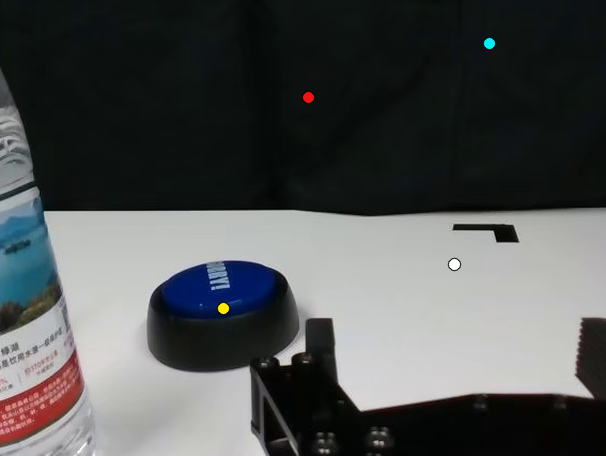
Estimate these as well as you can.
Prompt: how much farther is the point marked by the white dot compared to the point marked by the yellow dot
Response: approx. 11.6 cm

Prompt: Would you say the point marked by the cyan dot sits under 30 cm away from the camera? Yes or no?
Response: no

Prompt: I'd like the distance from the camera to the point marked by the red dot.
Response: approx. 55.6 cm

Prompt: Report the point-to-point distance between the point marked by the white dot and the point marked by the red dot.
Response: approx. 19.8 cm

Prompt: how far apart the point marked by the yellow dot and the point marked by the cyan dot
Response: approx. 30.5 cm

